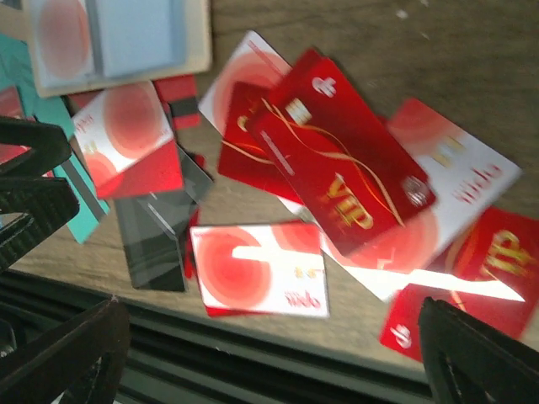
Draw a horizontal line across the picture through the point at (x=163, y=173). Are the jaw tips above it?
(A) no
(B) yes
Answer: (A)
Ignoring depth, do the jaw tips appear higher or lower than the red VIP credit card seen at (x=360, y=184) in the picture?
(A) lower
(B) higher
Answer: (A)
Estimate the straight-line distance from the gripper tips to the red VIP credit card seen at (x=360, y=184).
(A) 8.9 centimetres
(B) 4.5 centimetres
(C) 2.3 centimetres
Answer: (A)
